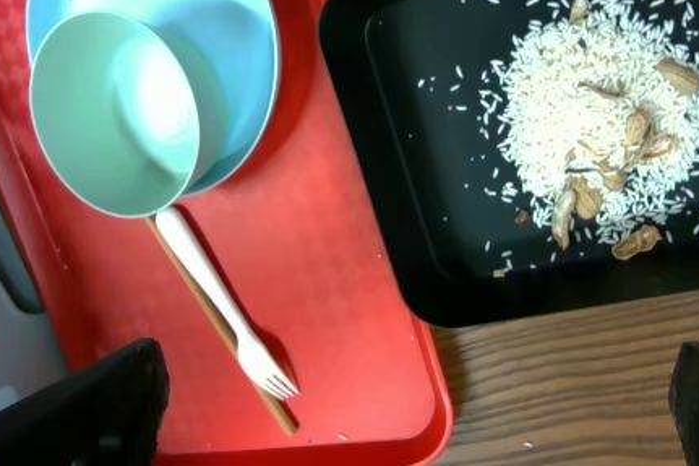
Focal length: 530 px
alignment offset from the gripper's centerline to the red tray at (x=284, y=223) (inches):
left: 3.5, down: 3.9
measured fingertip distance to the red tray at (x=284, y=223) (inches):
10.3
